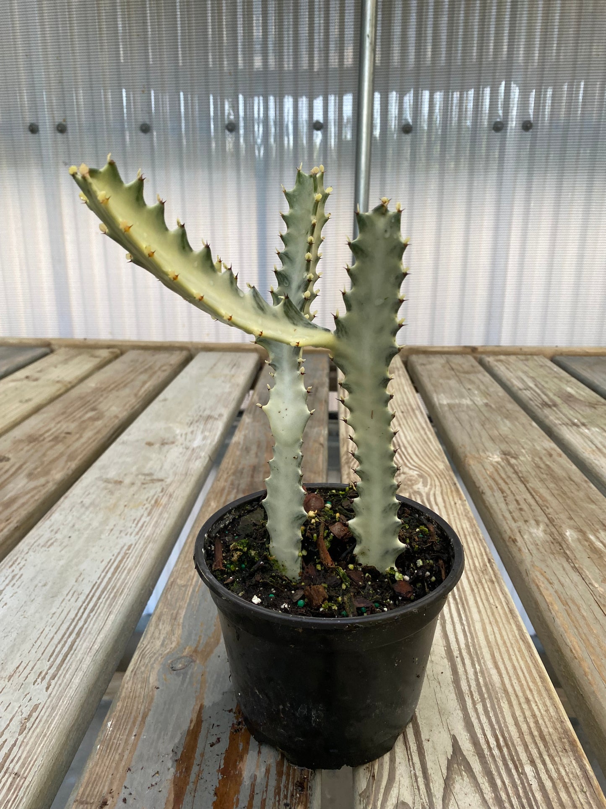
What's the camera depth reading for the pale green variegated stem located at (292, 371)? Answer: 51.7 cm
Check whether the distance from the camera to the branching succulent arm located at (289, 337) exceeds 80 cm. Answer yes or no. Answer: no
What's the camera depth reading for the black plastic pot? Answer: 46.2 cm
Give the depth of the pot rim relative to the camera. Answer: 44.5 cm
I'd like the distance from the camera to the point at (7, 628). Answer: 58.2 cm
